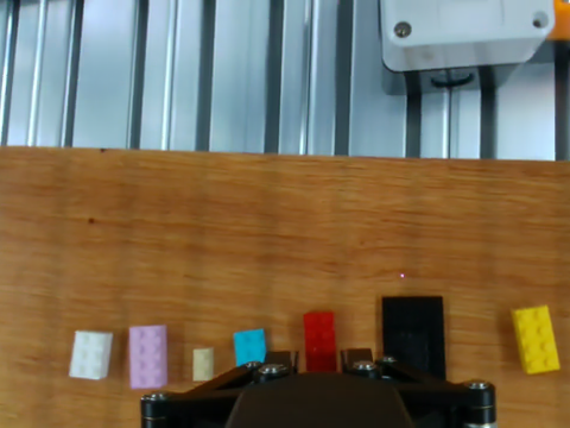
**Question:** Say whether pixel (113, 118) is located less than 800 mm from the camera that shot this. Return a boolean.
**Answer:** True

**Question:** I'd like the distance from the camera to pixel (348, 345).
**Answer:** 287 mm

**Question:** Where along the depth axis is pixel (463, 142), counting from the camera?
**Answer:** 292 mm

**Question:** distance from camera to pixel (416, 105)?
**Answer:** 298 mm

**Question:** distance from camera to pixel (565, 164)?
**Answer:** 281 mm

